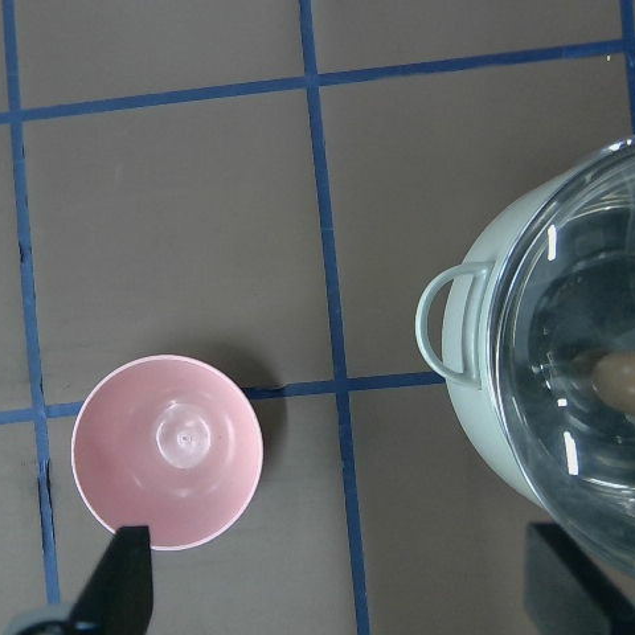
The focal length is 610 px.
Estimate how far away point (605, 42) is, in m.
0.464
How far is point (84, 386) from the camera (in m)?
0.486
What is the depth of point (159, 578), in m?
0.478
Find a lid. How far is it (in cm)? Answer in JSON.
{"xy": [598, 304], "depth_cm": 42.2}
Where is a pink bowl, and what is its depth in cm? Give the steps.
Location: (167, 442)
Edge pixels: (78, 415), (255, 485)
Apparent size = sqrt((255 - 78)**2 + (485 - 415)**2) = 190 px
Physical size ~ 13.4 cm
Depth = focal length * physical size / apparent size = 610 * 13.4 / 190 = 43.0 cm
